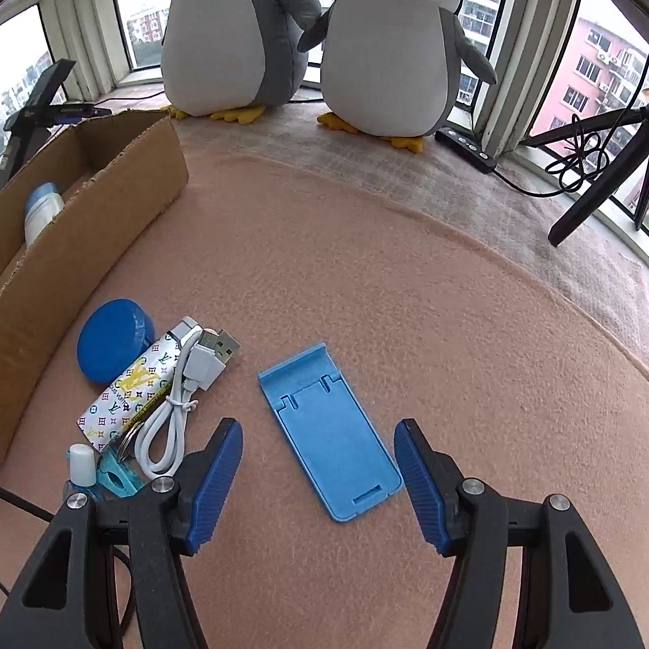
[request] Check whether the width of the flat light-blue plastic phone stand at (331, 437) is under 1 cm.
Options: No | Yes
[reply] No
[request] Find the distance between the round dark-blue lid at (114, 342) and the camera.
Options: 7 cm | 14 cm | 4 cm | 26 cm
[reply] 14 cm
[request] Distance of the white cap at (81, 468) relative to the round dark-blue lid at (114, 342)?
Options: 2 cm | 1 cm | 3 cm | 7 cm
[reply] 7 cm
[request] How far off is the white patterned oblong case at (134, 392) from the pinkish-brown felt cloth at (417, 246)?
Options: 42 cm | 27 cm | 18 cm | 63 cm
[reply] 18 cm
